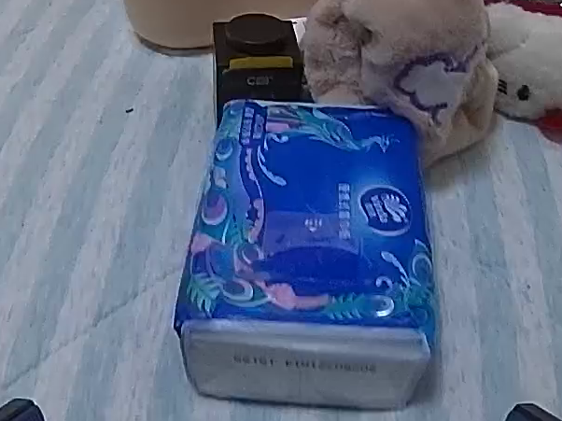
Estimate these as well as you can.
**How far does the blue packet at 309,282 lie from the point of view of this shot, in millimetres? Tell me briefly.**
In this image, the depth of the blue packet at 309,282 is roughly 190 millimetres.

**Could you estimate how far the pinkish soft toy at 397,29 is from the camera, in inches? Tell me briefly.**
In camera coordinates, the pinkish soft toy at 397,29 has a depth of 8.3 inches.

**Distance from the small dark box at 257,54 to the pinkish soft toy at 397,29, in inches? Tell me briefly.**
The pinkish soft toy at 397,29 and the small dark box at 257,54 are 2.4 inches apart.

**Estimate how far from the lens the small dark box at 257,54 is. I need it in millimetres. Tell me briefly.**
Looking through the camera, the small dark box at 257,54 is about 252 millimetres away.

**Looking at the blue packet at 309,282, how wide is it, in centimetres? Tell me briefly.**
The physical width of the blue packet at 309,282 comes out to 7.0 centimetres.

